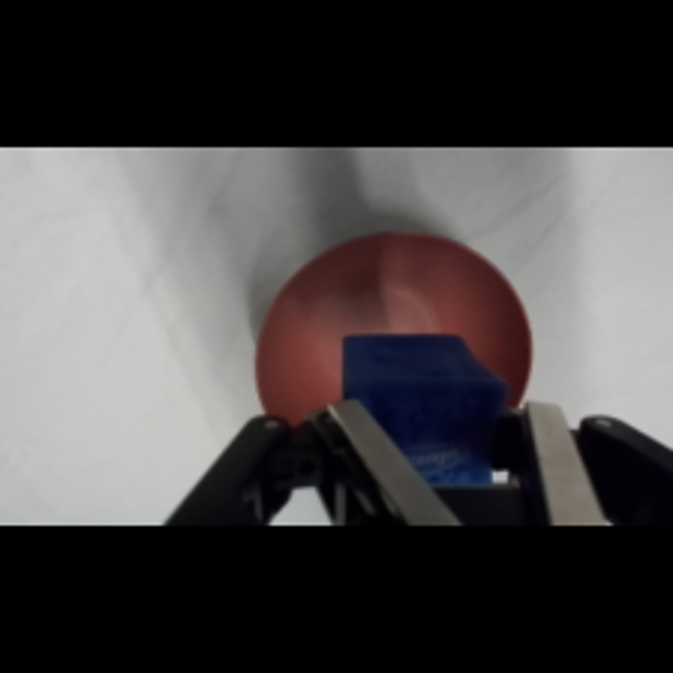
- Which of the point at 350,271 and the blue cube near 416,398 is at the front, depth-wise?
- the blue cube near 416,398
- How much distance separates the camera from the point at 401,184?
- about 10.0 inches
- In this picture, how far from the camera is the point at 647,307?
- about 11.3 inches
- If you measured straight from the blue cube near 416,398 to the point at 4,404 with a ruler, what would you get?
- about 13.9 inches
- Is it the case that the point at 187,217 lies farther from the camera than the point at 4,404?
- no
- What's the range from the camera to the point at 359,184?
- about 10.0 inches
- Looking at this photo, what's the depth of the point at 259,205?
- about 10.1 inches
